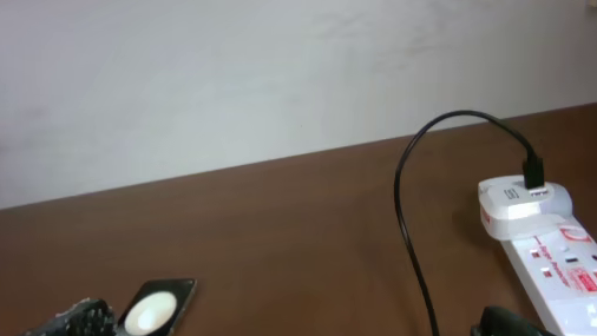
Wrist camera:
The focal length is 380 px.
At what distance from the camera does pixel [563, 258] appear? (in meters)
0.310 m
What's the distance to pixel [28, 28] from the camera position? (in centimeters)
60.5 cm
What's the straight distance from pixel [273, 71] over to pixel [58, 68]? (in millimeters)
358 mm
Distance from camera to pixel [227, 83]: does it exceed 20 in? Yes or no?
yes
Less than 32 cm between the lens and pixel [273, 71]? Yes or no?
no
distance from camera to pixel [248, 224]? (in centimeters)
51.4 cm
